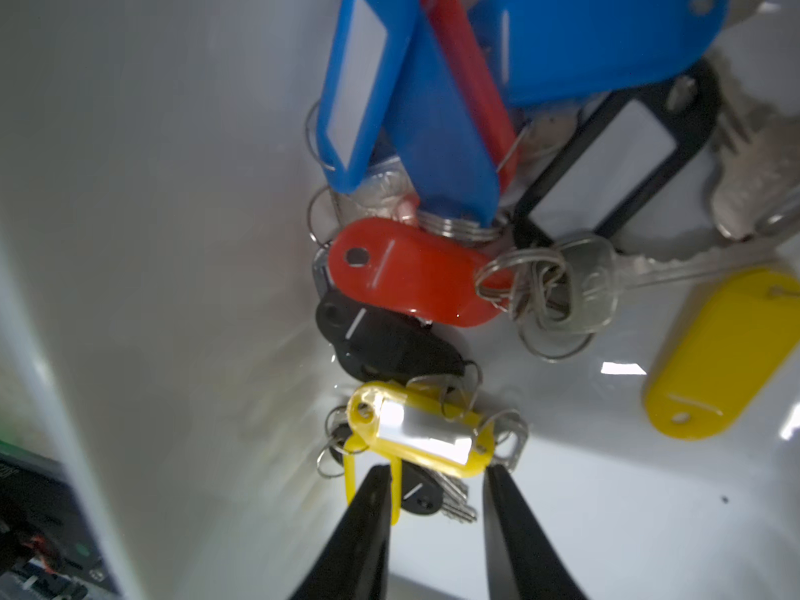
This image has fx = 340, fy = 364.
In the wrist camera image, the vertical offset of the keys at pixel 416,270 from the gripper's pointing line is 5.7 cm up.
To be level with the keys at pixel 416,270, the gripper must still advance 1.0 cm.
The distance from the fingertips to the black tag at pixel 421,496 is 3.5 cm.
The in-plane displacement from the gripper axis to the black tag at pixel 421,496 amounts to 0.1 cm left and 3.0 cm down.
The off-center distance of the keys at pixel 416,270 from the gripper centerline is 0.2 cm left.
